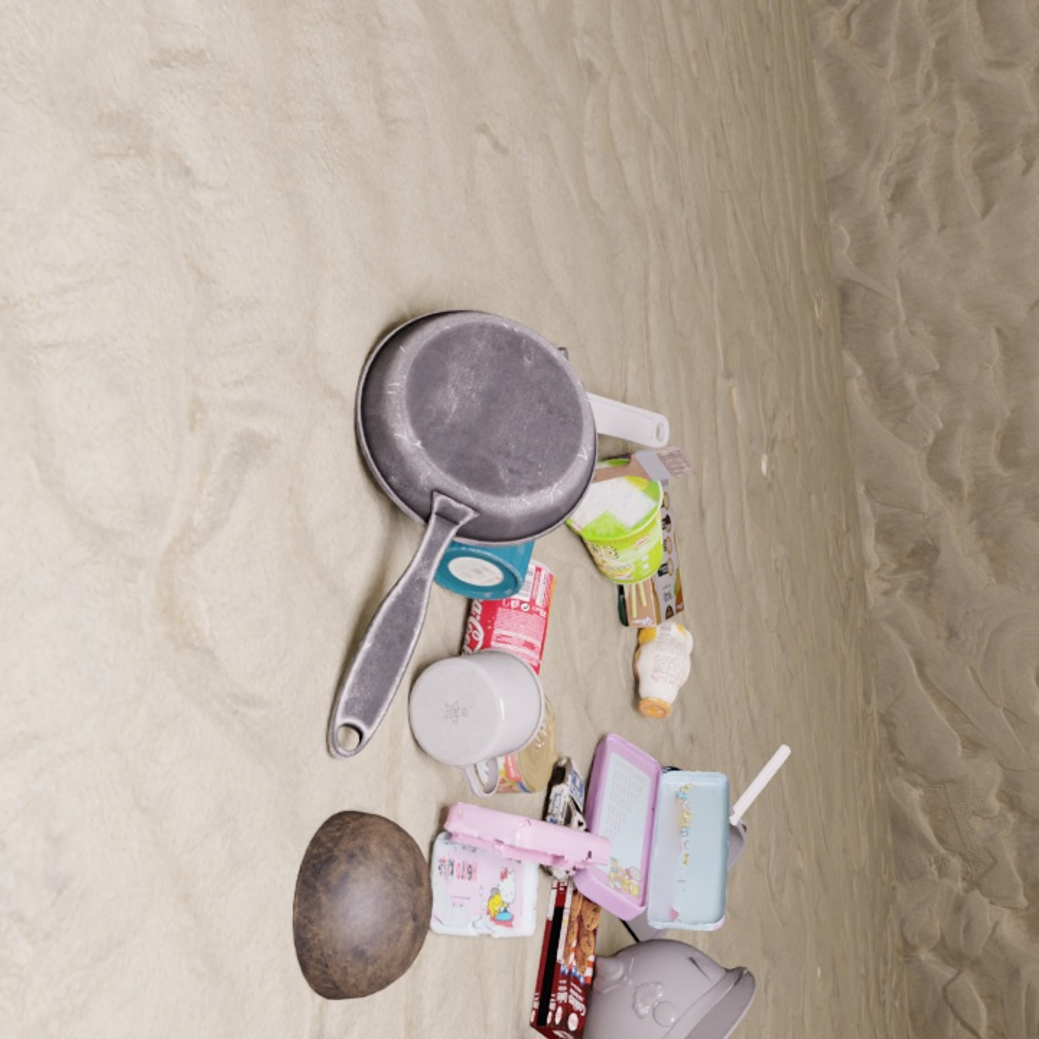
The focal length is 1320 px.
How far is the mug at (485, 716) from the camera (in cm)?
99.7
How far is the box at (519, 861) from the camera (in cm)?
106.2
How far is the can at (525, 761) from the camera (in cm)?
111.1
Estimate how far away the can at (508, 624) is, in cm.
107.6
